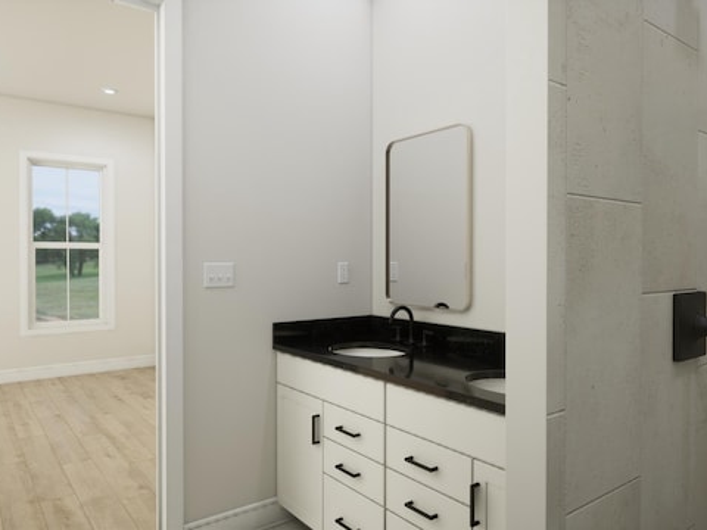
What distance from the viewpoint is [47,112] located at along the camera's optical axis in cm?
530

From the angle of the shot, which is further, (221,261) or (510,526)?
(221,261)

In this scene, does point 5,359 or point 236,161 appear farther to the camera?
point 5,359

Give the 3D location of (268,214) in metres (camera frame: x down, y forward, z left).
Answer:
(-0.24, 2.49, 0.40)

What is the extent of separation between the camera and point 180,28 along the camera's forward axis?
2181 mm

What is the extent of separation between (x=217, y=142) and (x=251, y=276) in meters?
0.62

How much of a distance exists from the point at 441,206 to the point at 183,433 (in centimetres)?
152

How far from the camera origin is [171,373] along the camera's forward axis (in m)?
2.17

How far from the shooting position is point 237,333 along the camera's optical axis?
7.84 ft

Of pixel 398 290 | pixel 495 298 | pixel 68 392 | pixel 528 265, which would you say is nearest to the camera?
pixel 528 265

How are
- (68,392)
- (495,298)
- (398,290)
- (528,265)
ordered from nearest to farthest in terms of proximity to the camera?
(528,265) → (495,298) → (398,290) → (68,392)

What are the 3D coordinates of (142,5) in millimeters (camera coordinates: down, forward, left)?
(-1058, 2118, 861)

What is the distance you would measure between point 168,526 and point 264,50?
84.6 inches

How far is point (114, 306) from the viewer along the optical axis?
5.72 m

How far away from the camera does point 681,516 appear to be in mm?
1184

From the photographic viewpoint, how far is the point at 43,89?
4.93m

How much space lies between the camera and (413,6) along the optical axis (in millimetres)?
2598

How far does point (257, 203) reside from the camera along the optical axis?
2452 millimetres

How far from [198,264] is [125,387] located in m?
3.35

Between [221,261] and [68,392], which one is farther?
[68,392]

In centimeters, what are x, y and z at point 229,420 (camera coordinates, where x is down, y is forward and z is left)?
(70, 235, 56)

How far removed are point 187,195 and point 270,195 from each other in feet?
1.33

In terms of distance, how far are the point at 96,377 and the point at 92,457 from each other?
238 cm
